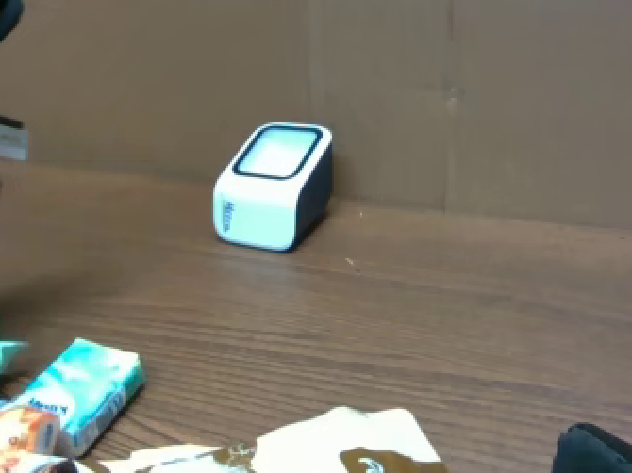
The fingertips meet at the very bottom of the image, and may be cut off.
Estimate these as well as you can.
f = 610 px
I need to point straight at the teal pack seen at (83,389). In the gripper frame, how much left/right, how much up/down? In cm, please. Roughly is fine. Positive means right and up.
(-11, -17)

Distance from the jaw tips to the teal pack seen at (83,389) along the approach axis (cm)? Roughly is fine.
22

